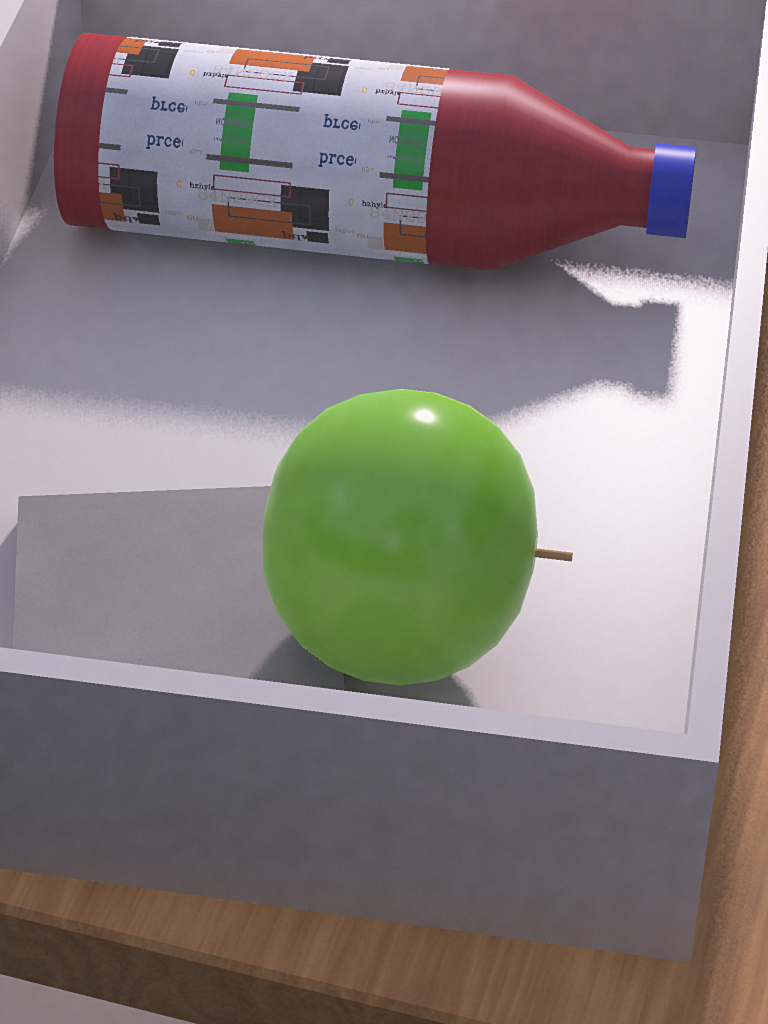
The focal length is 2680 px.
The camera is separated from the bottle at pixel (344, 156) by 86.1 cm.
The distance from the spot at pixel (255, 939) to the bottle at pixel (344, 156) is 28.3 cm.
Relative to the camera, the spot at pixel (521, 149) sits at a depth of 85.9 cm.
The camera is separated from the spot at pixel (501, 1000) by 67.7 cm.
Of the spot at pixel (263, 222) and the spot at pixel (529, 486), the camera is closer to the spot at pixel (529, 486).
